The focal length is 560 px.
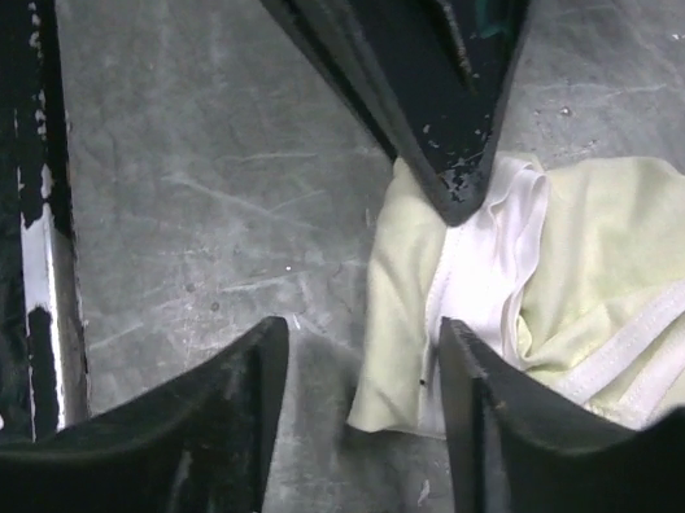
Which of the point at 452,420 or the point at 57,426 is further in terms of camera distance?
the point at 57,426

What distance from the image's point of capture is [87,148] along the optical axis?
192 mm

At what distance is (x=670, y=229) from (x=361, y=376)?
3.79 inches

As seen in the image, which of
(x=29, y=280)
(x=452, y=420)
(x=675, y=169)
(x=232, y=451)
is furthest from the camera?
(x=29, y=280)

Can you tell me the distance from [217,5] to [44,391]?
13.8 cm

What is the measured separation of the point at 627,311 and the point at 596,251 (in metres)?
0.019

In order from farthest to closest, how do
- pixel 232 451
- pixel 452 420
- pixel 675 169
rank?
pixel 675 169
pixel 452 420
pixel 232 451

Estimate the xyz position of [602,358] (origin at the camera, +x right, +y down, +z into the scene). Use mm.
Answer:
(71, 28, 147)

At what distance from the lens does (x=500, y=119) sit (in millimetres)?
148

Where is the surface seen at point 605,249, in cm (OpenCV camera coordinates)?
(7.5, -0.2, 15.4)

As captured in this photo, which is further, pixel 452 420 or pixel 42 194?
pixel 42 194

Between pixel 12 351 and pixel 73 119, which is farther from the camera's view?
pixel 73 119

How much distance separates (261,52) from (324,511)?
14.6cm

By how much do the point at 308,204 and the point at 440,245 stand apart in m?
0.046

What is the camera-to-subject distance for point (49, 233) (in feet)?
0.604

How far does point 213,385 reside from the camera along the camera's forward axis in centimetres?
10.1

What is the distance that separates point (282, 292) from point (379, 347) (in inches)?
1.45

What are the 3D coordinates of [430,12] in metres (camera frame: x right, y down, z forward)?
(0.020, -0.055, 0.126)

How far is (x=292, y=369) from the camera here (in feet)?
0.541

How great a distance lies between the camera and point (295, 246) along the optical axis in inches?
6.87

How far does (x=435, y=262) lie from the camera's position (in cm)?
15.3

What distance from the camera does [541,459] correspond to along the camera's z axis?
6.1 centimetres

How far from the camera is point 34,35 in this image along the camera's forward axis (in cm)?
20.5
